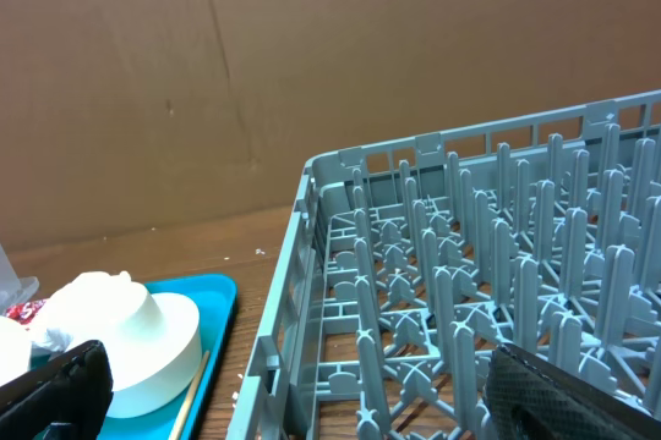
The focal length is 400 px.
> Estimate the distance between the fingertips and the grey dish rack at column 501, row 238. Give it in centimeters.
27.1
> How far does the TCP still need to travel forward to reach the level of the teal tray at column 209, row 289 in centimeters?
31.7
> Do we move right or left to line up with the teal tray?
left
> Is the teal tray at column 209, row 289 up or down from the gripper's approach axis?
down
